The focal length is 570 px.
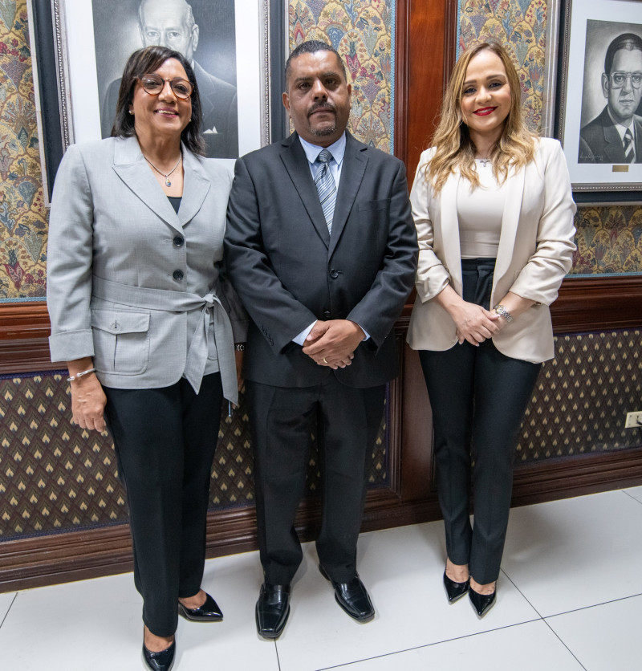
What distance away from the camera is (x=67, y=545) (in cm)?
220

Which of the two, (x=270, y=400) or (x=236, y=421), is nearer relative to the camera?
(x=270, y=400)

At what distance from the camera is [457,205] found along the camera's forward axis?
1.87m

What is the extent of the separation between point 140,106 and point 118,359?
27.7 inches

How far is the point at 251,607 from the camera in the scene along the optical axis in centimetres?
208

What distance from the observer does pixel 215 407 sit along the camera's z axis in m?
1.80

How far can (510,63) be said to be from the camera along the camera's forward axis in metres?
1.83

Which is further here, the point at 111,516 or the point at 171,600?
the point at 111,516

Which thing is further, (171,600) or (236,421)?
(236,421)

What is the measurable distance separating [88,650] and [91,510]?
1.66 ft

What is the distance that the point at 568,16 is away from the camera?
2.31 m

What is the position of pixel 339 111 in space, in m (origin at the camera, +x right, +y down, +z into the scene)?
(0.06, -0.69, 1.76)

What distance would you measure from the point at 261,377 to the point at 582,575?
151 centimetres

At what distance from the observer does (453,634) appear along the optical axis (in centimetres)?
193

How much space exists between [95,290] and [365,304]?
2.58ft

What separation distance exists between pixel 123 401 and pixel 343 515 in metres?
0.88

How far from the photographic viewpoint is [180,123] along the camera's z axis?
1605mm

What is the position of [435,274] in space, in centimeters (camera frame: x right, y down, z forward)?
(38, -20, 191)

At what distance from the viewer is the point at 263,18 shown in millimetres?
2021

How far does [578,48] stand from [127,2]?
1.77 m

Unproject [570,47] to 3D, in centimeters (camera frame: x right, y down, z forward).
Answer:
(103, -119, 235)
